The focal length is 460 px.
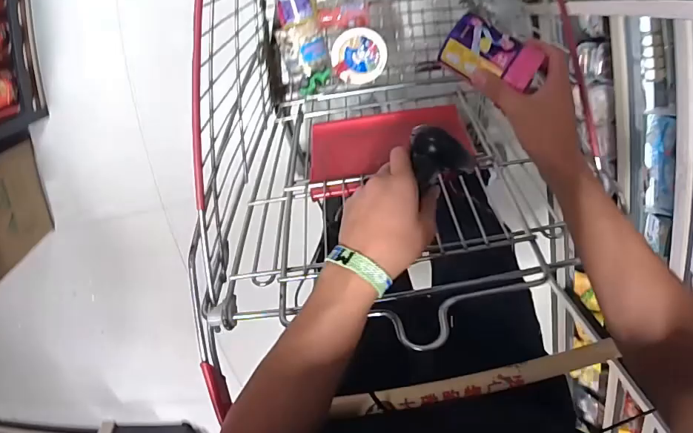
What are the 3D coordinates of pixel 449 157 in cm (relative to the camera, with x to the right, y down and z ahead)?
(10.7, -6.2, 46.9)

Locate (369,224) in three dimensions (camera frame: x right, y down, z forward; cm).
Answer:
(2.1, 0.7, 41.7)

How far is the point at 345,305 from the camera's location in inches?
15.45

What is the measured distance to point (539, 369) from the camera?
17.85 inches

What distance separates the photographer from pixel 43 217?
138.7cm

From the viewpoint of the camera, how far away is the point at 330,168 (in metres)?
0.607

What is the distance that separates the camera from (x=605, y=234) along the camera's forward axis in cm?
34.4

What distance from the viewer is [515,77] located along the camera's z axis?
1.343ft

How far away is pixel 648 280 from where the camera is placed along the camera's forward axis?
31.5 centimetres

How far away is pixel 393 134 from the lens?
64.3 cm

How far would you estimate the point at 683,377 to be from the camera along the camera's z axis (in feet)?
0.902
